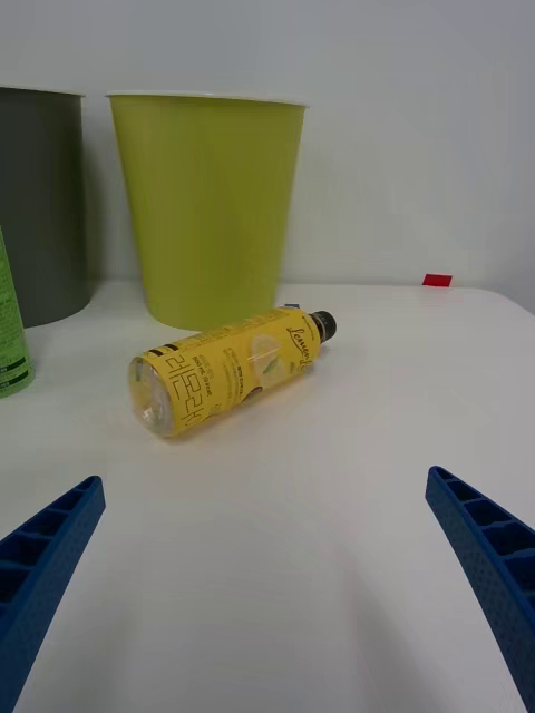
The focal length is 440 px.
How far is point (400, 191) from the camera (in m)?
0.598
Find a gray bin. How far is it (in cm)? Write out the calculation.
Pixel: (40, 202)
Edge pixels: (37, 91), (48, 322)
Apparent span = √((48 − 37)² + (322 − 91)²) = 231 px
Actual span ≈ 22.6 cm
Distance = focal length × actual span / apparent span = 440 × 22.6 / 231 = 43.0 cm
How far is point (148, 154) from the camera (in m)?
0.394
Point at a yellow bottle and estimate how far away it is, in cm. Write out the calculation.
Pixel: (226, 370)
Edge pixels: (222, 327), (246, 399)
Apparent span = √((246 − 222)² + (399 − 327)²) = 76 px
Actual span ≈ 5.9 cm
Distance = focal length × actual span / apparent span = 440 × 5.9 / 76 = 34.2 cm
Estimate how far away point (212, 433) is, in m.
0.331
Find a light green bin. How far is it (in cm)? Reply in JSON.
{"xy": [208, 206], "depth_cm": 41.4}
